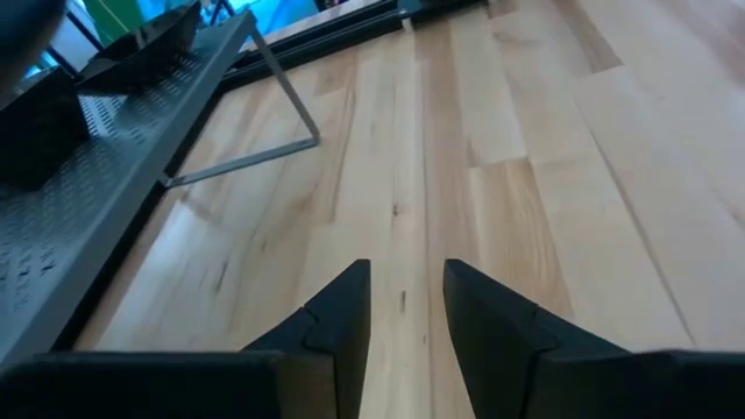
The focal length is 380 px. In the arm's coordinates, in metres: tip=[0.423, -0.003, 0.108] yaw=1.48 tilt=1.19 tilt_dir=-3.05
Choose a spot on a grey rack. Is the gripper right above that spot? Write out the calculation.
Grey rack: at (63, 221)
Where the gripper would land: (493, 408)
Error right in the picture ~ -0.156 m
Error up in the picture ~ 0.056 m
Picture right, in the arm's axes = (cos(yaw), sin(yaw)) = (cos(1.48), sin(1.48)) = (0.091, 0.996)
Picture up, in the arm's axes = (-sin(yaw), cos(yaw)) = (-0.996, 0.091)
Move = error right * picture right + error up * picture up = -0.156 * (0.091, 0.996) + 0.056 * (-0.996, 0.091) = (-0.070, -0.150) m
Target = tip + move = (0.423, -0.003) + (-0.070, -0.150) = (0.353, -0.153) m
Length of the move = sqrt((-0.070)**2 + (-0.150)**2) = 0.166 m
Lined up (within 0.02 m)? 0.166 >= 0.02, so no
